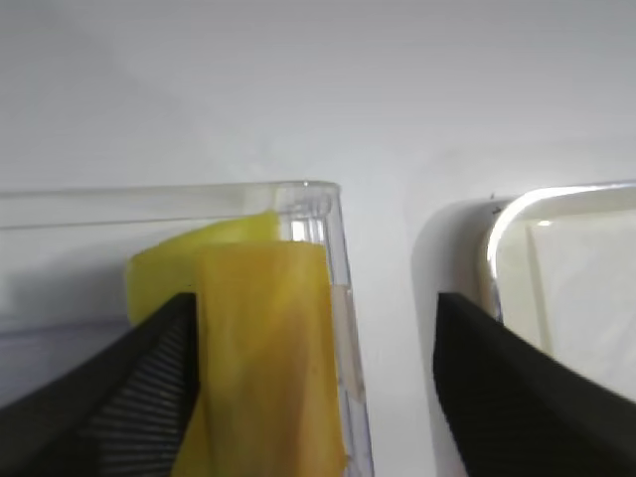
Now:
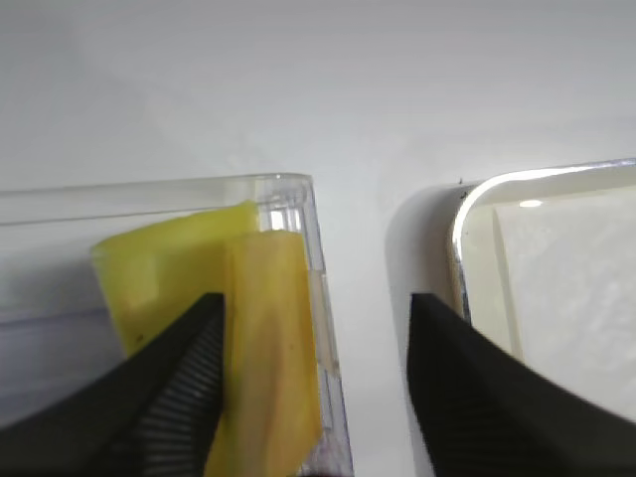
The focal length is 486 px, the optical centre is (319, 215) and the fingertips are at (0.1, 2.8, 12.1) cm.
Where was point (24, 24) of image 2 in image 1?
[41, 23]
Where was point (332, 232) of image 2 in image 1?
[358, 244]
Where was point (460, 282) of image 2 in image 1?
[495, 302]
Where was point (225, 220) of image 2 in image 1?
[243, 229]
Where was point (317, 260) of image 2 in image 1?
[341, 274]
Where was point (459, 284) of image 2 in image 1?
[494, 305]
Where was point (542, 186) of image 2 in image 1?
[580, 203]
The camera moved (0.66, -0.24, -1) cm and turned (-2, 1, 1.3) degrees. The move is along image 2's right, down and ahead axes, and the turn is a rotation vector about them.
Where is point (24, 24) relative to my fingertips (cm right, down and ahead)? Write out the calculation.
Match in image 1: (41, 23)
Lens distortion: small
Without the rotation = (41, 23) rotated by (2, -1, -1.3) degrees = (21, 8)
Shift in y = 8 − 24 = -16 px
Pixels from centre = 8 − 215 = -207 px
Depth = (focal length × move down − pixels from centre × move ahead) ÷ shift = (486 × (-0.24) − (-207) × (-1)) ÷ (-16) = (-116.64 − 207) ÷ (-16) = -323.64 ÷ (-16) = 20.2 cm
Right of the camera ≈ -12.1 cm
Down from the camera ≈ -7.9 cm
Offset = (right, down, depth) − fingertips = (-12.1, -7.9, 20.2) − (0.1, 2.8, 12.1) = (-12.2, -10.7, 8.1) cm
Is that point where the fingertips would close? no
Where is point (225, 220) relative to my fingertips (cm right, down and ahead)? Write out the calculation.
Match in image 1: (243, 229)
Lens distortion: small
Without the rotation = (243, 229) rotated by (2, -1, -1.3) degrees = (234, 214)
Shift in x = 234 − 225 = 9 px, too small to triangulate
Depth ≈ 14.3 cm
Right of the camera = (x − centre x) × depth ÷ focal length = (225 − 319) × 14.3 ÷ 486 = -2.8 cm
Down from the camera = (y − centre y) × depth ÷ focal length = (220 − 215) × 14.3 ÷ 486 = 0.1 cm
Offset = (right, down, depth) − fingertips = (-2.8, 0.1, 14.3) − (0.1, 2.8, 12.1) = (-2.9, -2.7, 2.2) cm
Is that point where the fingertips would close? no
